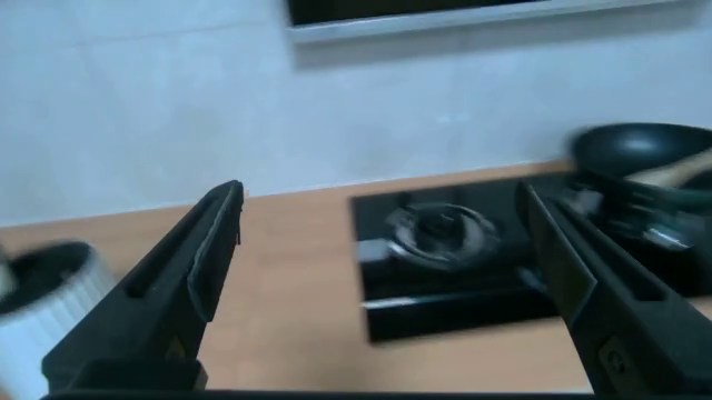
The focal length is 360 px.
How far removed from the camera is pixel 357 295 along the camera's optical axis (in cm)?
63.4

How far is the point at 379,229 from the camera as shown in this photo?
0.769 meters

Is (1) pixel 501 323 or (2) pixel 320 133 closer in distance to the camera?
(1) pixel 501 323

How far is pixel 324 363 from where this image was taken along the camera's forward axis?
1.756ft

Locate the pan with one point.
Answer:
(640, 156)

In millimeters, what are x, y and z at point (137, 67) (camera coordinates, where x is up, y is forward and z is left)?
(286, 783, 472)

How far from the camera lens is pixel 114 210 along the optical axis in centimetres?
97.6

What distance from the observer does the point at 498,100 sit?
0.902m

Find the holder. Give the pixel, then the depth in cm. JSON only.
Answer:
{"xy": [50, 296], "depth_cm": 39.8}

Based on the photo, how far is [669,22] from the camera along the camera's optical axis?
32.29 inches

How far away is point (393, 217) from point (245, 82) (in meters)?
0.451

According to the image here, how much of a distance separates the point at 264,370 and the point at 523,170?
770 mm

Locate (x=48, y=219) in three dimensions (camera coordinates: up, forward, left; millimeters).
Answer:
(-54, 937, 798)

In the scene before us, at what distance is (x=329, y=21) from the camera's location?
71.1 centimetres

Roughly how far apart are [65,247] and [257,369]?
0.304 m

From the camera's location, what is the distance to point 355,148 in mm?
944

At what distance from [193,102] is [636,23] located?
1.022 metres
